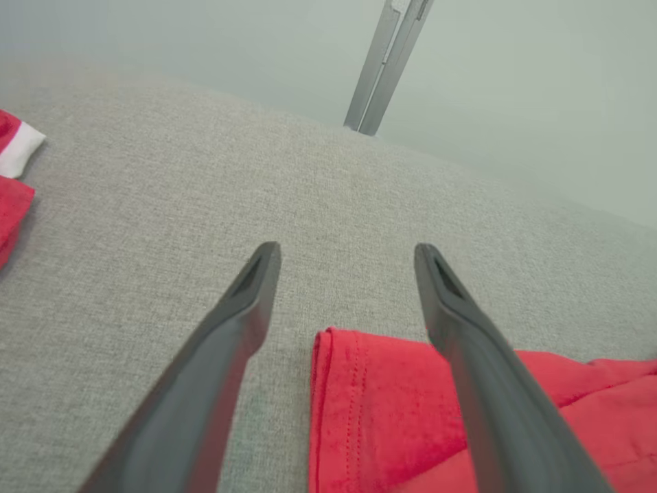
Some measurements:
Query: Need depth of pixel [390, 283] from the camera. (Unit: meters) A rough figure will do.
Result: 0.23 m or so.
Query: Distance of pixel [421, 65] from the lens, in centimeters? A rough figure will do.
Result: Looks like 61 cm.
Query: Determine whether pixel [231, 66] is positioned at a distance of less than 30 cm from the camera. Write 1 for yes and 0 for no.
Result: 0
